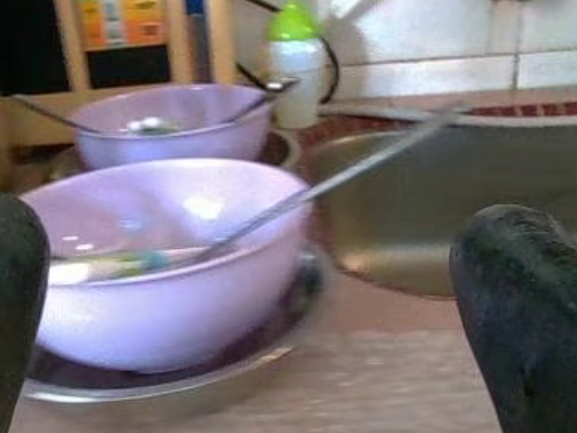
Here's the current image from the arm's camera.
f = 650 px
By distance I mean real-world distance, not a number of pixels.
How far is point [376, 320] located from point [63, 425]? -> Roughly 15 centimeters
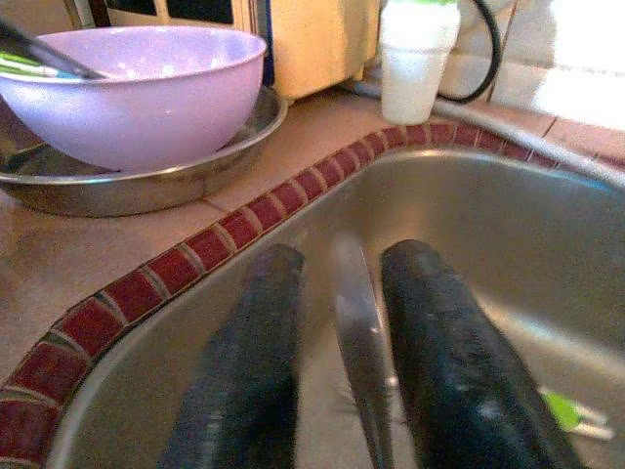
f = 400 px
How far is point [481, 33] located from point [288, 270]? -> Roughly 33 centimeters
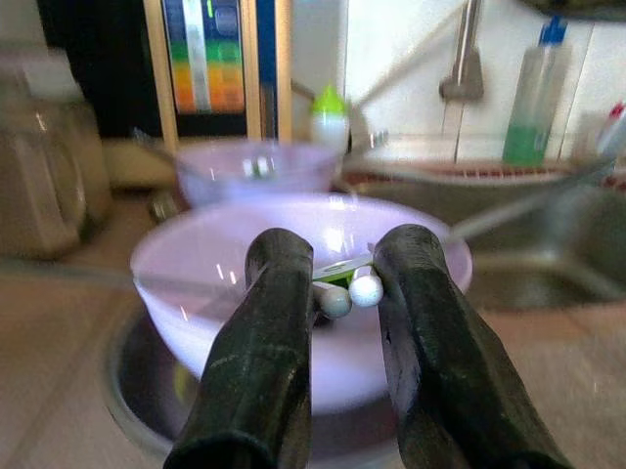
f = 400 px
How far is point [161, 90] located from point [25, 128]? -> Roughly 15 centimeters
